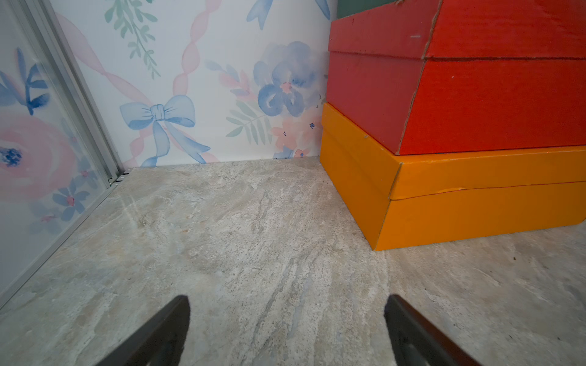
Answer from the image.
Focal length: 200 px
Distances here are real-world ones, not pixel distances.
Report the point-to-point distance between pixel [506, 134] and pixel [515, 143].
~2.0 cm
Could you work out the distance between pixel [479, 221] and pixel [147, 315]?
~38.3 cm
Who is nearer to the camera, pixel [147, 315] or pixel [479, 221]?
pixel [147, 315]
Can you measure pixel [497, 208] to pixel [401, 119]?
~17.9 cm
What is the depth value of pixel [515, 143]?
~20.9 cm
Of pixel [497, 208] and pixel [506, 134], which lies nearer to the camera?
pixel [506, 134]
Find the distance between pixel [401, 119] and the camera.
~18.8 cm
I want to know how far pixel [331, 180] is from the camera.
~38.7 cm
